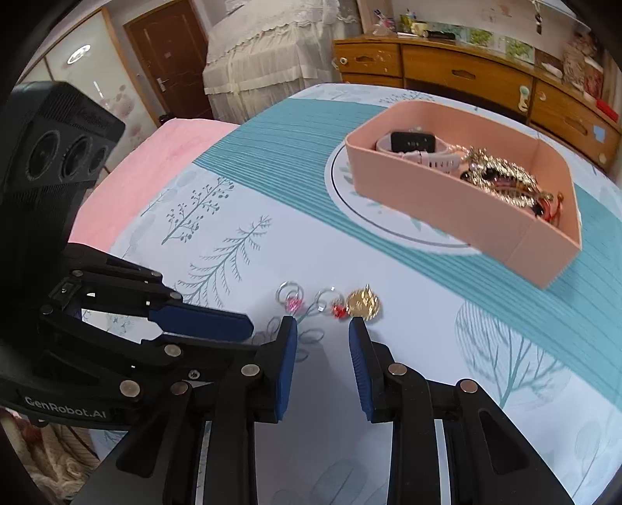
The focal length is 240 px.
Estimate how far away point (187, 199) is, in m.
0.255
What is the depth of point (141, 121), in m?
1.525
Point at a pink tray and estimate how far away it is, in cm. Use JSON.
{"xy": [506, 235], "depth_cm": 11.2}
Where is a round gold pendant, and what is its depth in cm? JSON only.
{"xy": [361, 304], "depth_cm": 13.5}
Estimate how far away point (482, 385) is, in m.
0.095
